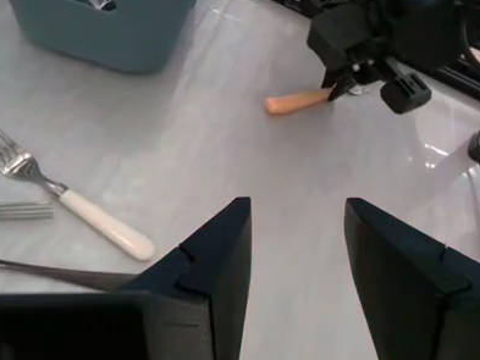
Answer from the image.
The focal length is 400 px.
How far ahead of your fingertips is the white handle located at 130,239, counting only the way the gripper faces (inches)? A rough figure will do. Leave out the unit.
Answer:
7
How should I move — left/right, up/down — so the gripper aims at the white handle located at 130,239 (inches)? A rough figure will do. Leave out the unit. Use signs: + is left and up.
Answer:
(5, -5)
From the fingertips, how far forward (along the gripper axis) is the slim white-handled metal fork located at 12,160 (inches)? A rough figure will do. Leave out the unit.
Answer:
8
